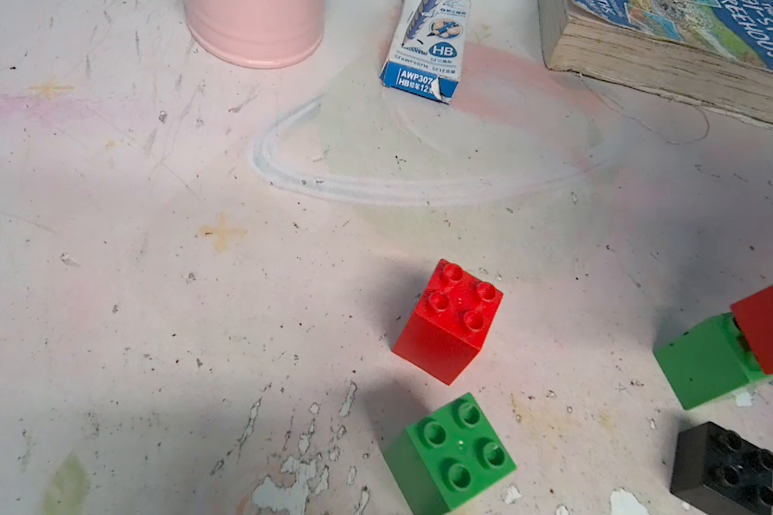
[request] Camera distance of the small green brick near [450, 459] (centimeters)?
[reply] Estimated at 18.0 cm.
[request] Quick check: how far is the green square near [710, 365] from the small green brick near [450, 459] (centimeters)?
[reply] Around 14.7 cm, point to point.
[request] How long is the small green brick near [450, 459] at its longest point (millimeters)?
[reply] Maybe 45 mm.
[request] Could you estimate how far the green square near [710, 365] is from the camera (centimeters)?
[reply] I'd estimate 23.1 cm.
